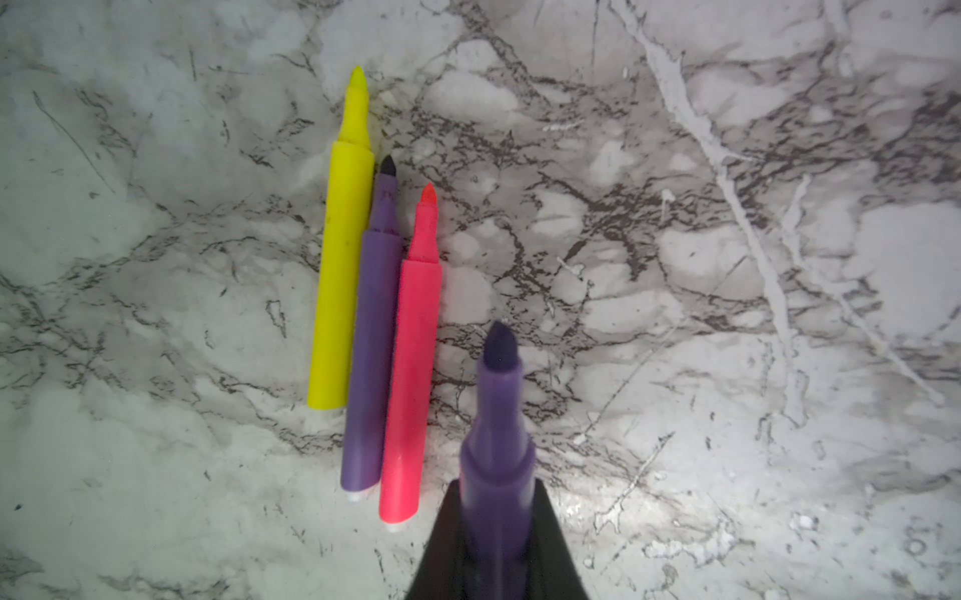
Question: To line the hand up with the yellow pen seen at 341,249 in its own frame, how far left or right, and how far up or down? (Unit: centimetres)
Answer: 5.5 centimetres to the left, 4.9 centimetres up

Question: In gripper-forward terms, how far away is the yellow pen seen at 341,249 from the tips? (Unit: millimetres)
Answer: about 57 millimetres

